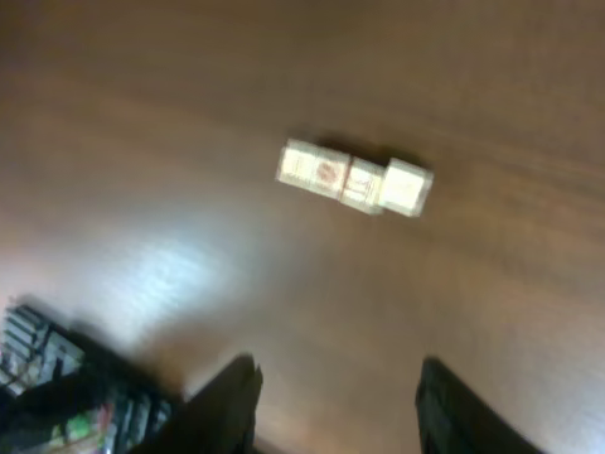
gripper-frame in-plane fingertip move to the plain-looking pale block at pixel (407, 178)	0.054 m to the right and 0.027 m down
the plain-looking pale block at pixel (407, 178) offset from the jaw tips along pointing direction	0.231 m
